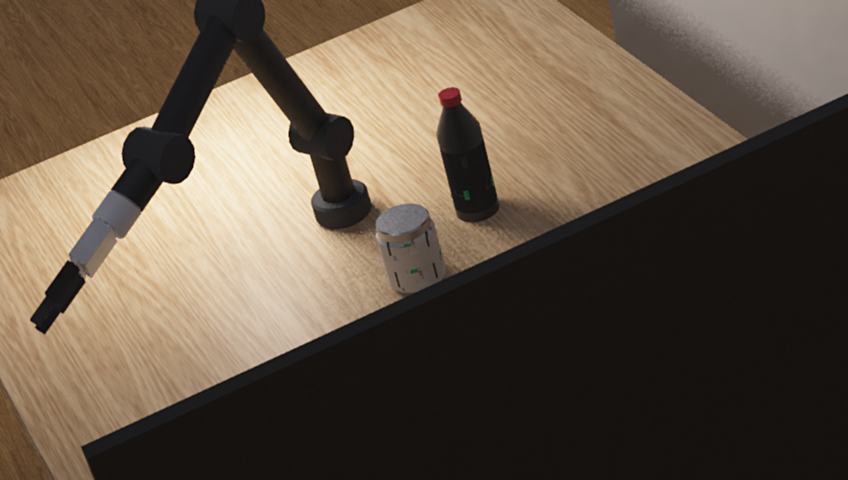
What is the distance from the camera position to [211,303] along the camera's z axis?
9.620 ft

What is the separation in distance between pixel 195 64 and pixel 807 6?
0.89 meters

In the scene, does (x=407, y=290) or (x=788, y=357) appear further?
(x=407, y=290)

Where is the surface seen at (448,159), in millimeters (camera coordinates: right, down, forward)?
(33, -108, 2905)

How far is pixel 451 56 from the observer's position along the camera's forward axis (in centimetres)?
335.2

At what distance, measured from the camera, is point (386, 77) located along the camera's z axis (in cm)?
334.2

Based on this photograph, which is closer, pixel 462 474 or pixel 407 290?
pixel 462 474

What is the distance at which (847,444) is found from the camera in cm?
220.9

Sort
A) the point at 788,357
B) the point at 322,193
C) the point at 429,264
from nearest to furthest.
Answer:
the point at 788,357, the point at 429,264, the point at 322,193

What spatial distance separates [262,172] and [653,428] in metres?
1.23

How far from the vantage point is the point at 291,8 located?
5.19 meters

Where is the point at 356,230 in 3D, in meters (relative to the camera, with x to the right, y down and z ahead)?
(-0.094, -0.013, 3.003)

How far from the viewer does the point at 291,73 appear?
2865 mm

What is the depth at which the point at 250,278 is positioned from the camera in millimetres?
2962

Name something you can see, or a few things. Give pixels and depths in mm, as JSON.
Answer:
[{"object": "jar", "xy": [409, 248], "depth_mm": 2799}]

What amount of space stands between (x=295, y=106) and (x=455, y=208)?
10.42 inches

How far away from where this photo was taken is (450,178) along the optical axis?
115.26 inches

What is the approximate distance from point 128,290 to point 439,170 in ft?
1.55
